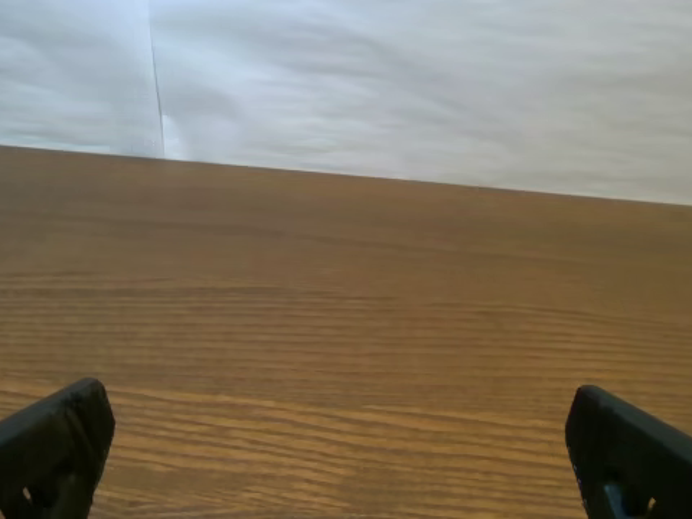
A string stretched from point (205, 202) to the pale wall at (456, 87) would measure 329 mm.
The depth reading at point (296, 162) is 629 mm.
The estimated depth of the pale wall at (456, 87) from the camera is 573 mm.
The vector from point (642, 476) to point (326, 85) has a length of 560 mm.
